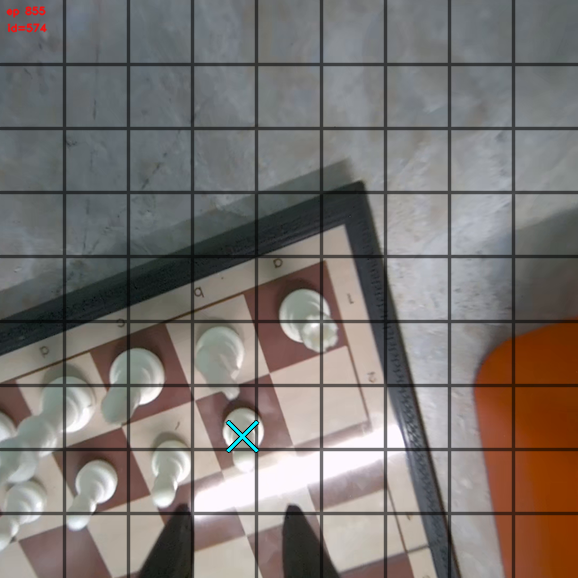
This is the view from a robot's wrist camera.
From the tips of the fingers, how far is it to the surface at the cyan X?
~4.2 centimetres

